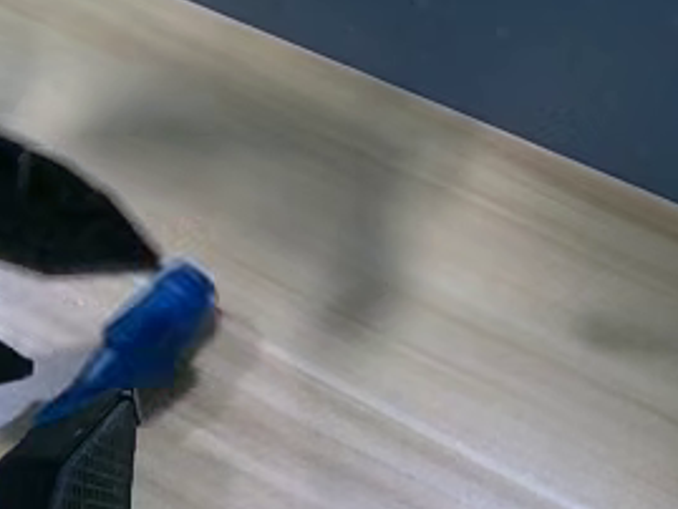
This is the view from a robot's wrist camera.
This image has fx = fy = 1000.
Roughly how far is the screwdriver near column 142, row 336 from pixel column 407, row 434 in the actual scene in mm?
approx 72 millimetres

depth from camera for the screwdriver near column 142, row 336
Measure in mm.
Somewhere near 252 millimetres.

Distance, pixel column 417, row 144 to pixel column 228, row 248 in mm?
Looks like 61 millimetres.

How far back from the lens is pixel column 407, row 434 in mm?
It's 229 millimetres away.

